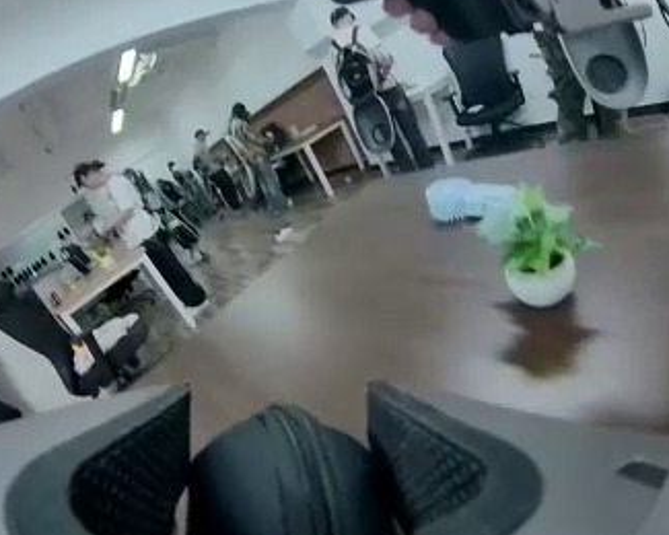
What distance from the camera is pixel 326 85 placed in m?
3.47

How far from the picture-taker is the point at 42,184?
3683mm

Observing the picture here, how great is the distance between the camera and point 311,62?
130.13 inches

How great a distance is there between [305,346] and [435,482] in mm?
312

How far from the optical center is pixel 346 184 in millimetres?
3835

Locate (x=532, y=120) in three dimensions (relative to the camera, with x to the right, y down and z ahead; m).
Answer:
(1.770, -1.226, 2.393)

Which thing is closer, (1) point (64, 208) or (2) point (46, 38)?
(2) point (46, 38)

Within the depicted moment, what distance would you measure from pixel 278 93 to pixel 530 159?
4.23 m

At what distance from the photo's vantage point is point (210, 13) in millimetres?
1949

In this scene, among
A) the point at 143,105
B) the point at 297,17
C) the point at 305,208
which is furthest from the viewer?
the point at 143,105

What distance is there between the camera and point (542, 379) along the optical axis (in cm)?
21.8

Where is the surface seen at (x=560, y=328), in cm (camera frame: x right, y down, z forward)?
(19.2, 5.4, 24.3)

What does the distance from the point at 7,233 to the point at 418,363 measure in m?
6.21

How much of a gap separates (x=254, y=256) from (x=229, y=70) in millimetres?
3153

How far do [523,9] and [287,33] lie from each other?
13.513 ft

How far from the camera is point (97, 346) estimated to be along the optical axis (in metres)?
1.28

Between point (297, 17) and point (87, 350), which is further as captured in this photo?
point (297, 17)

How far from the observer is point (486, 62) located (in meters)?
2.17

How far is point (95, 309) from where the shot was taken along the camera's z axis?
1788mm

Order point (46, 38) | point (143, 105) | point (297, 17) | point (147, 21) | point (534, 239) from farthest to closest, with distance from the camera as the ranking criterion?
point (143, 105) > point (297, 17) > point (147, 21) > point (46, 38) > point (534, 239)

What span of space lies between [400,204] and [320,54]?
10.864ft

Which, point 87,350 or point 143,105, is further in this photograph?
point 143,105

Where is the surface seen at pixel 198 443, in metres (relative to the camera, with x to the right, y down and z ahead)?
(-0.144, 0.201, 0.305)
